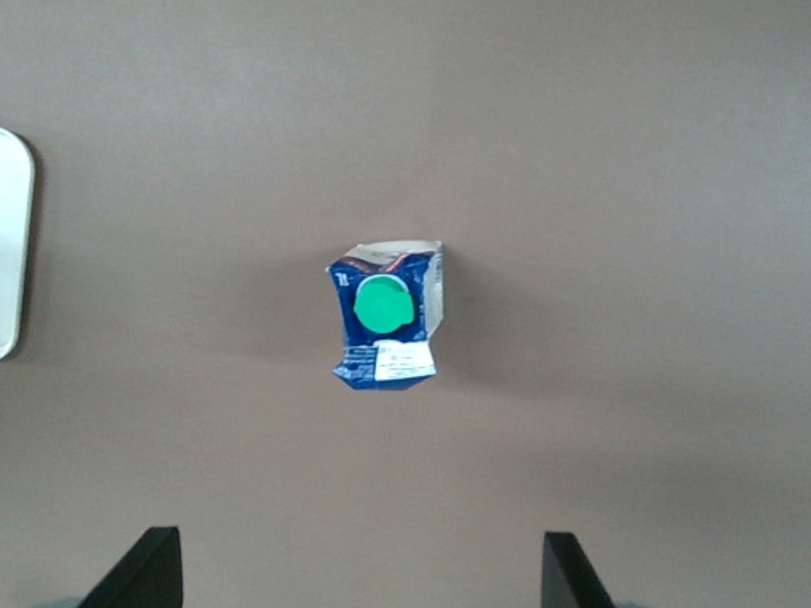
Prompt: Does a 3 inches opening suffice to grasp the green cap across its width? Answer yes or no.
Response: Yes.

